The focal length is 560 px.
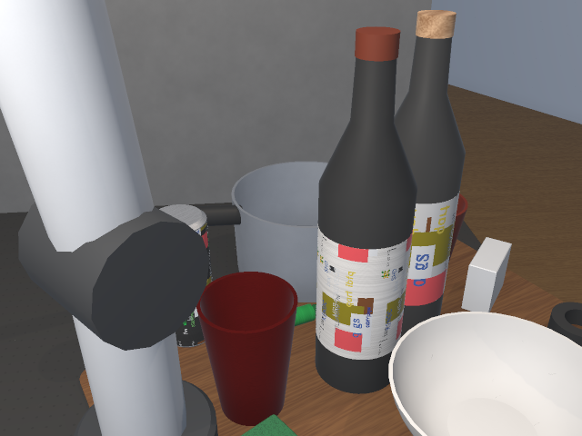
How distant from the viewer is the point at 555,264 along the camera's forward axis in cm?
221.7

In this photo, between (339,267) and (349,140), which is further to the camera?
(339,267)

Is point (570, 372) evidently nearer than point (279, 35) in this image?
Yes

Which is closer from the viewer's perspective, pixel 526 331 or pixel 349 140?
pixel 349 140

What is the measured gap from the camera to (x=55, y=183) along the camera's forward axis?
0.931 feet

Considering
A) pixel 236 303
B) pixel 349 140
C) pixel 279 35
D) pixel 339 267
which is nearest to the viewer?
pixel 349 140

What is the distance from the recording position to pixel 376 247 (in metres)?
0.417

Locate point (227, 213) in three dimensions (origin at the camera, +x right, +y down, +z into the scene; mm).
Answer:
(-67, -4, 589)

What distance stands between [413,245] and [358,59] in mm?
191

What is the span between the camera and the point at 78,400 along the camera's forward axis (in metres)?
0.489

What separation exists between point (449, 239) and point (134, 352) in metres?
0.304

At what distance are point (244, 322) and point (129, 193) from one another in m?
0.210

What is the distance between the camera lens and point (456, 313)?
49.7 centimetres

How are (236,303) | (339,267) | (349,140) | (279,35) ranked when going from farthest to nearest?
(279,35) > (236,303) > (339,267) > (349,140)

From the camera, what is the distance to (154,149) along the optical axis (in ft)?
3.157

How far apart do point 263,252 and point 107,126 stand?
0.326 m

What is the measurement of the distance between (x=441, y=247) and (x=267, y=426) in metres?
0.223

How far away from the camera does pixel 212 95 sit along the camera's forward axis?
0.926m

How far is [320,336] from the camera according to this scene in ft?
1.599

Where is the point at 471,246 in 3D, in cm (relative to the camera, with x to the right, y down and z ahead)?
(22.9, 3.6, 70.8)

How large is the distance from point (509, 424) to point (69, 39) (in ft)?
1.396

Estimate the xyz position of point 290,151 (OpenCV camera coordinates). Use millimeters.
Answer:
(-1, -118, 987)

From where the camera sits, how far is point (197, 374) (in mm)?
512
